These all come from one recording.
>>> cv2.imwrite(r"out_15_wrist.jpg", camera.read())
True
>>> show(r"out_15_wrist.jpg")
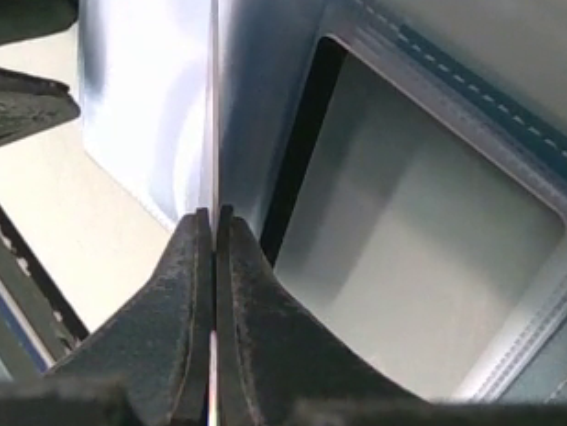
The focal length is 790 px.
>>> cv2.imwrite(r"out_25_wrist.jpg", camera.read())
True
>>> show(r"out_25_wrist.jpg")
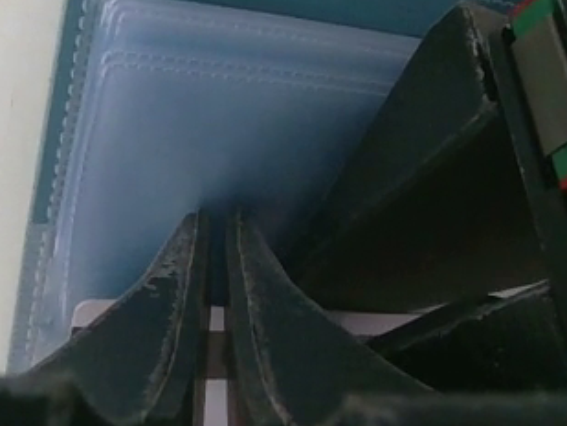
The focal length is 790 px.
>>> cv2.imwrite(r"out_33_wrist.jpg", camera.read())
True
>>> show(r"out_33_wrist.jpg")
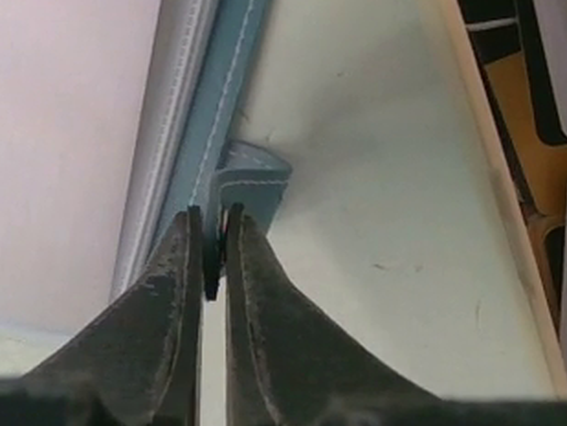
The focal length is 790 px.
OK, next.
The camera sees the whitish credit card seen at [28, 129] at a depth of 0.153 m.
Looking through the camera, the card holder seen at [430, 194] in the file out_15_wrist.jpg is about 0.152 m away.
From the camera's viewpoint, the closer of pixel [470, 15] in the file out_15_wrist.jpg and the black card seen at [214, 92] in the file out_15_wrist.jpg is pixel [470, 15] in the file out_15_wrist.jpg.
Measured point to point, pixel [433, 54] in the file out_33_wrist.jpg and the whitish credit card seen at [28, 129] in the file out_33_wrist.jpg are 0.083 m apart.
